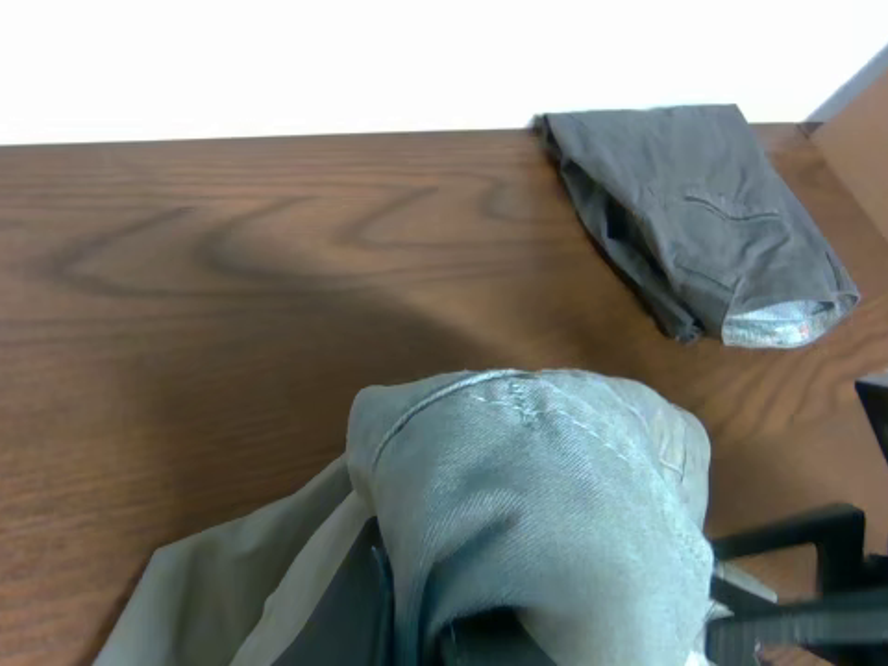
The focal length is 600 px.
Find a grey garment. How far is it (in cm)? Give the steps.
Location: (698, 222)
Opposite edges: (623, 111), (781, 346)
Size in pixels = sqrt((781 - 623)^2 + (346 - 111)^2) = 283 px
Real size: about 26.2 cm
Distance = focal length * real size / size in pixels = 600 * 26.2 / 283 = 55.5 cm
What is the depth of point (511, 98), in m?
0.55
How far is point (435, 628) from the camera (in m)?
0.06
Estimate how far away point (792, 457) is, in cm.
50.5
